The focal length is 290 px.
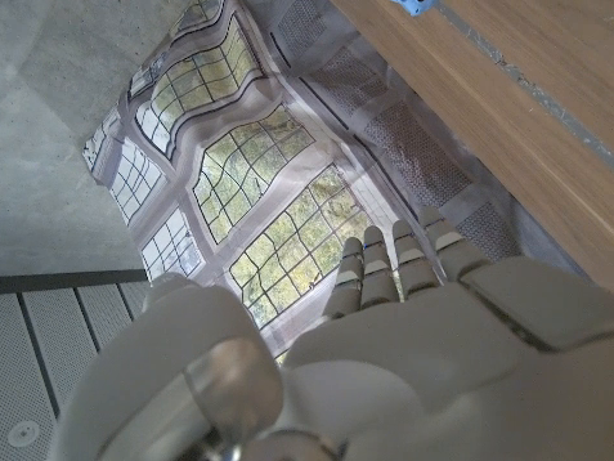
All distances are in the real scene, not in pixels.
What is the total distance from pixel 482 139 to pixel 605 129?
0.778 feet

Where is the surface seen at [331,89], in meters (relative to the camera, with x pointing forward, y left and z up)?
(0.632, -0.056, 0.283)

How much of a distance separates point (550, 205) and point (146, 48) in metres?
1.121

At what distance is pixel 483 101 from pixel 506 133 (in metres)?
0.051

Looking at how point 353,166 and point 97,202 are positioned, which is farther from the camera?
point 97,202

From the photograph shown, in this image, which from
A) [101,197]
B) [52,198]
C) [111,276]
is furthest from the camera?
[111,276]

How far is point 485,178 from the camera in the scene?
1.655 ft

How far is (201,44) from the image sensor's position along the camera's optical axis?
0.799 metres

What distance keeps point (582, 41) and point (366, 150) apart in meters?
0.377

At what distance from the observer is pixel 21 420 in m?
1.061

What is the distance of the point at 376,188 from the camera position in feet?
1.765

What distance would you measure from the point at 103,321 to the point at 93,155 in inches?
32.44

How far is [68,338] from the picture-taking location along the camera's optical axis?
4.342 ft

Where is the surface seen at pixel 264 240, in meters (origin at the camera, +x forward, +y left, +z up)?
(0.650, 0.092, -0.020)

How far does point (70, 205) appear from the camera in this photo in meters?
1.220

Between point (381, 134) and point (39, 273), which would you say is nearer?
point (381, 134)

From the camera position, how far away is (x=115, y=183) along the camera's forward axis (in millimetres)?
982

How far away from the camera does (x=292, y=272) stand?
0.611 meters

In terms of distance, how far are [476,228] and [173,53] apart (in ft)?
2.743

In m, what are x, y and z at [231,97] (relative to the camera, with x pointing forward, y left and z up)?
(0.746, 0.187, 0.307)

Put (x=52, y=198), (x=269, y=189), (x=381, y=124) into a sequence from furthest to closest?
(x=52, y=198) → (x=269, y=189) → (x=381, y=124)

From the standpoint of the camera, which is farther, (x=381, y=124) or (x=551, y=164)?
(x=381, y=124)

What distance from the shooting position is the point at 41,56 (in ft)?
2.730
